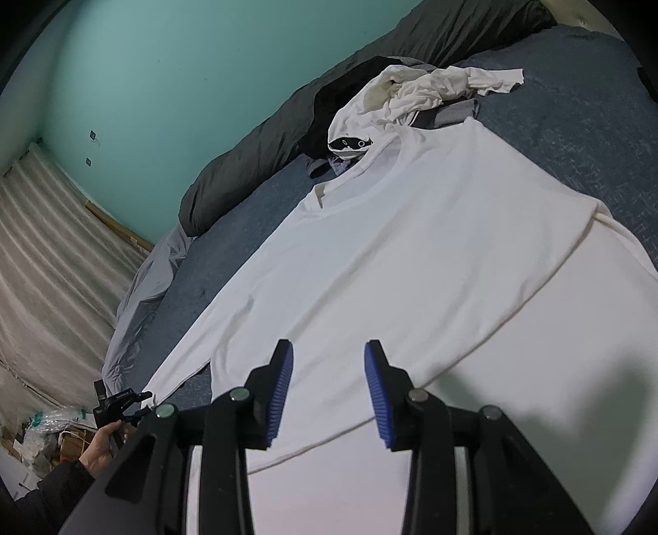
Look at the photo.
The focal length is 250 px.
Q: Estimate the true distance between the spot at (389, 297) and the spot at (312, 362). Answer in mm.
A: 87 mm
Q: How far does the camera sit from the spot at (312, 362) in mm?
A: 215 mm
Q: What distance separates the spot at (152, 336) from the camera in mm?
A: 792 mm
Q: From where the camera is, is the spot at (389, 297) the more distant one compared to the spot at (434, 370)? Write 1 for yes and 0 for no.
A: 1
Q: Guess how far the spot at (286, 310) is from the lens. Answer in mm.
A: 287 mm
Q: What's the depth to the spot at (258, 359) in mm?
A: 271 mm
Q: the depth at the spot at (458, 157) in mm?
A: 232 mm
